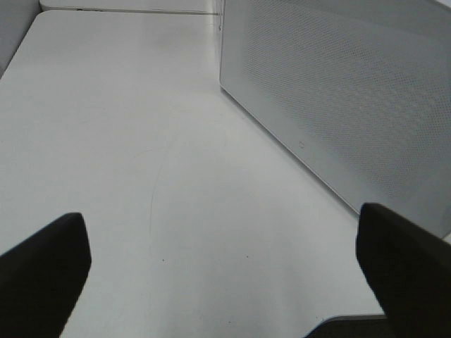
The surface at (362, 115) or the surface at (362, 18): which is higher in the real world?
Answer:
The surface at (362, 18).
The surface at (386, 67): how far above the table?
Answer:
18.7 cm.
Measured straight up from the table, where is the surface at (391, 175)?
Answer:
9.6 cm.
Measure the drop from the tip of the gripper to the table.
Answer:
24.7 cm.
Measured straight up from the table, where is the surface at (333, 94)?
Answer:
13.2 cm.
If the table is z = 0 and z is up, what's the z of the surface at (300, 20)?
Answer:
18.1 cm.
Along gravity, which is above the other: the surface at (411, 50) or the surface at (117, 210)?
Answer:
The surface at (411, 50).
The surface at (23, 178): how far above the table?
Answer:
0.0 cm.
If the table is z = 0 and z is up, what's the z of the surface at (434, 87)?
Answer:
19.4 cm.
